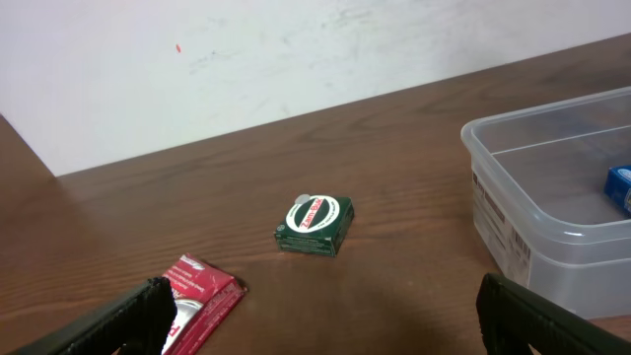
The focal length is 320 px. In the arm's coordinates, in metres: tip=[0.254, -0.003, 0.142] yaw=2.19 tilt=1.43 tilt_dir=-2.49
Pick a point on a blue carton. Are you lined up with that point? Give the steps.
Blue carton: pixel (616, 182)
Going straight down, the gripper lands: below the picture
Offset right in the picture ≈ 0.227 m
Offset up in the picture ≈ 0.156 m
Picture right, in the arm's axes = (cos(yaw), sin(yaw)) = (cos(2.19), sin(2.19)) = (-0.580, 0.814)
Picture up, in the arm's axes = (-sin(yaw), cos(yaw)) = (-0.814, -0.580)
Move = offset right * picture right + offset up * picture up = 0.227 * (-0.580, 0.814) + 0.156 * (-0.814, -0.580) = (-0.259, 0.094) m
New position = tip + move = (0.254, -0.003) + (-0.259, 0.094) = (-0.005, 0.091) m
Length of the move = sqrt((-0.259)^2 + 0.094^2) = 0.276 m
Lined up (within 0.02 m)? 0.276 >= 0.02, so no
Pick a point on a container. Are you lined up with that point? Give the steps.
Container: pixel (546, 148)
Going straight down, the gripper lands: below the picture
Offset right in the picture ≈ 0.180 m
Offset up in the picture ≈ 0.180 m
Picture right, in the arm's axes = (cos(yaw), sin(yaw)) = (cos(2.19), sin(2.19)) = (-0.580, 0.814)
Picture up, in the arm's axes = (-sin(yaw), cos(yaw)) = (-0.814, -0.580)
Move = offset right * picture right + offset up * picture up = 0.180 * (-0.580, 0.814) + 0.180 * (-0.814, -0.580) = (-0.251, 0.042) m
New position = tip + move = (0.254, -0.003) + (-0.251, 0.042) = (0.003, 0.039) m
Length of the move = sqrt((-0.251)^2 + 0.042^2) = 0.254 m
Lined up (within 0.02 m)? 0.254 >= 0.02, so no
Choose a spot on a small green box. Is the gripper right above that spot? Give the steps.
Small green box: pixel (312, 230)
Going straight down, the gripper lands: below the picture
Offset right in the picture ≈ -0.035 m
Offset up in the picture ≈ 0.168 m
Picture right, in the arm's axes = (cos(yaw), sin(yaw)) = (cos(2.19), sin(2.19)) = (-0.580, 0.814)
Picture up, in the arm's axes = (-sin(yaw), cos(yaw)) = (-0.814, -0.580)
Move = offset right * picture right + offset up * picture up = -0.035 * (-0.580, 0.814) + 0.168 * (-0.814, -0.580) = (-0.116, -0.126) m
New position = tip + move = (0.254, -0.003) + (-0.116, -0.126) = (0.138, -0.129) m
Length of the move = sqrt((-0.116)^2 + (-0.126)^2) = 0.171 m
Lined up (within 0.02 m)? 0.171 >= 0.02, so no
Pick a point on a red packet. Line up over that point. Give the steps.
Red packet: pixel (209, 292)
Going straight down, the gripper lands: below the picture
Offset right in the picture ≈ -0.120 m
Offset up in the picture ≈ 0.107 m
Picture right, in the arm's axes = (cos(yaw), sin(yaw)) = (cos(2.19), sin(2.19)) = (-0.580, 0.814)
Picture up, in the arm's axes = (-sin(yaw), cos(yaw)) = (-0.814, -0.580)
Move = offset right * picture right + offset up * picture up = -0.120 * (-0.580, 0.814) + 0.107 * (-0.814, -0.580) = (-0.017, -0.160) m
New position = tip + move = (0.254, -0.003) + (-0.017, -0.160) = (0.237, -0.163) m
Length of the move = sqrt((-0.017)^2 + (-0.160)^2) = 0.161 m
Lined up before moving (within 0.02 m)? 0.161 >= 0.02, so no
